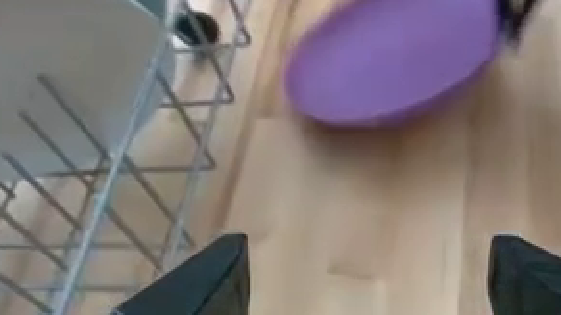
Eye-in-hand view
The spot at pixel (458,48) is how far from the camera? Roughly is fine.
50 cm
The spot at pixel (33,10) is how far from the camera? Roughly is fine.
36 cm
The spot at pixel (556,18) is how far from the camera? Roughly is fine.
51 cm
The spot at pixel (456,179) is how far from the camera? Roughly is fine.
45 cm
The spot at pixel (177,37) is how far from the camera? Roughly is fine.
61 cm
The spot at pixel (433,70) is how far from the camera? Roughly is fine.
49 cm
